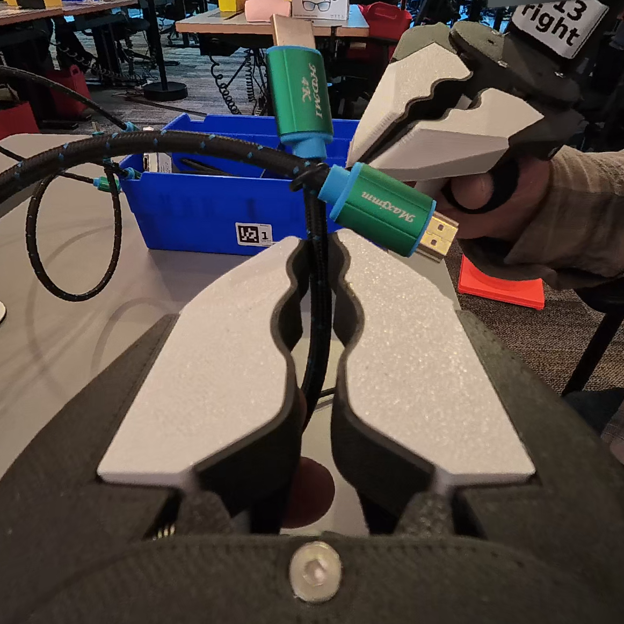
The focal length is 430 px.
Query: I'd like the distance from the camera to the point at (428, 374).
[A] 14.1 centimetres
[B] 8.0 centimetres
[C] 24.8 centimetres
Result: B
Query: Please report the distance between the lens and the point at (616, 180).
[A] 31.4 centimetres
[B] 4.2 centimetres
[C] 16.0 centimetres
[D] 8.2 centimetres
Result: A
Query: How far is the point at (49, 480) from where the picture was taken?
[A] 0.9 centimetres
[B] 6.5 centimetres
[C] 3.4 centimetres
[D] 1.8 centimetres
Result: B
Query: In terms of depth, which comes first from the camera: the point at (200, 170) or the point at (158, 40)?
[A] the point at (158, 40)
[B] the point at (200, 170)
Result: B
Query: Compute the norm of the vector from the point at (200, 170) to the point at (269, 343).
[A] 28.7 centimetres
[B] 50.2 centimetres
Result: B
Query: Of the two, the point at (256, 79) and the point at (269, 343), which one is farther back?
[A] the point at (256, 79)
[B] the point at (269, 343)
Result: A
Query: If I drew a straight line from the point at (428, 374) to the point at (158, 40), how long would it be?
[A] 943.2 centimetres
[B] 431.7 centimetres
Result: B
